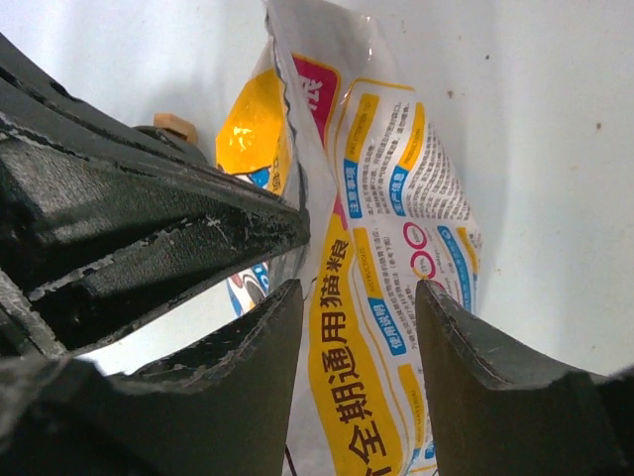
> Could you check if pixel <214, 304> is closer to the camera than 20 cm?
Nope.
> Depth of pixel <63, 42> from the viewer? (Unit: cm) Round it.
58
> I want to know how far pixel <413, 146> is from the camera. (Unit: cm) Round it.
23
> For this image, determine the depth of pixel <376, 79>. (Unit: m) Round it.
0.22
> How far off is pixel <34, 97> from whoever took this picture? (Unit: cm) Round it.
12
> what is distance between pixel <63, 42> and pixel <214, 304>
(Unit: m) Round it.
0.40
